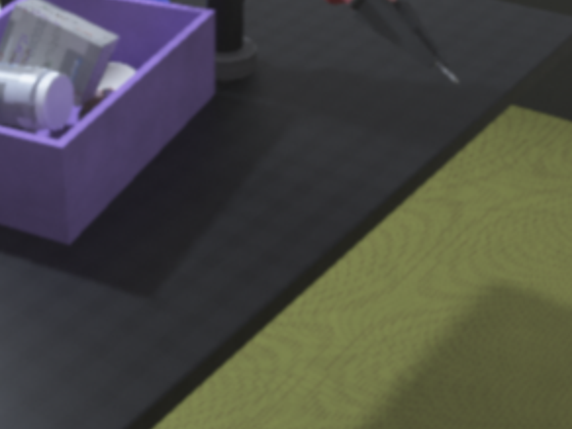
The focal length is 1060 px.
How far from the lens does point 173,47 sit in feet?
4.107

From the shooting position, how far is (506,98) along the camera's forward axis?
144.7cm

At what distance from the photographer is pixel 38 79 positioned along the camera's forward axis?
46.63 inches

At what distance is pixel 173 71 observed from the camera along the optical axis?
4.160 feet

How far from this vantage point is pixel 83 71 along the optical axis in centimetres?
123.4

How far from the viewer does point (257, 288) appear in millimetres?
1073

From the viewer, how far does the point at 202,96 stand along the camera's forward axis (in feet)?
4.517

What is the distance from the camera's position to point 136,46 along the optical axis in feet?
4.609

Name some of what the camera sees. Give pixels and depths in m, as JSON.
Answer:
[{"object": "box", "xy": [57, 46], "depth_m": 1.229}, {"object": "jar", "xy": [10, 95], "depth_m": 1.185}]
